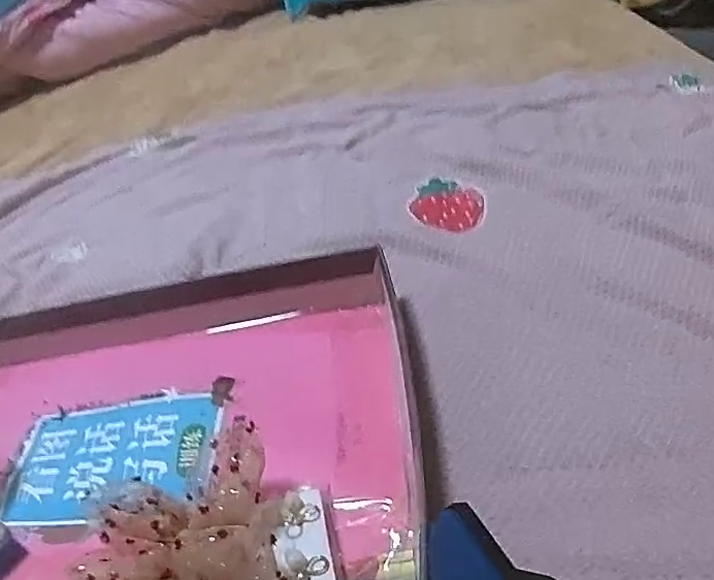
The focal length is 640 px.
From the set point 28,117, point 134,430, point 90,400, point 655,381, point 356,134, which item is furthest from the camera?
point 28,117

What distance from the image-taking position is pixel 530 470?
0.266 m

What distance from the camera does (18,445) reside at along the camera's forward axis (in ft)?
1.082

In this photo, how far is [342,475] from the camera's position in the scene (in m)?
0.283

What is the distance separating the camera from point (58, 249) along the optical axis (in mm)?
512

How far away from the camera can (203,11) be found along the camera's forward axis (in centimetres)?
120.3

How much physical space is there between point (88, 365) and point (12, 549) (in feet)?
0.481

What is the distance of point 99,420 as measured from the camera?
0.333 metres

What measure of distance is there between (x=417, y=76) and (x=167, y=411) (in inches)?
21.24

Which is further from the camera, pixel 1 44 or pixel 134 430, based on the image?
pixel 1 44

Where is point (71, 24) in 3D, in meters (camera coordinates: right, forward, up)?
(-0.553, 1.130, 0.564)

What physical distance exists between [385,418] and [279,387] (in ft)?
0.214

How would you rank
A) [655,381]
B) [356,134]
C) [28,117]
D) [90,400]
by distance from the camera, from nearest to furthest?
[655,381], [90,400], [356,134], [28,117]

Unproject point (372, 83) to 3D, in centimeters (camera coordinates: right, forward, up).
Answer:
(2.7, 73.5, 24.6)

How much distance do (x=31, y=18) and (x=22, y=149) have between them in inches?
16.17

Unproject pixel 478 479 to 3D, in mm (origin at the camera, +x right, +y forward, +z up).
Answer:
(56, 268, -81)

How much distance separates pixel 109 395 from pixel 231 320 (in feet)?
0.291

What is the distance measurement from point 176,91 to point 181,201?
43.9cm

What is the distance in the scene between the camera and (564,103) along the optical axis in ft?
1.901

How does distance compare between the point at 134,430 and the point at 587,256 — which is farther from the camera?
the point at 587,256

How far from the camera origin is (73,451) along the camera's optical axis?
31.5 cm

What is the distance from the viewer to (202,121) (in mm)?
751

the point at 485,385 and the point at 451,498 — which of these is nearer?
the point at 451,498
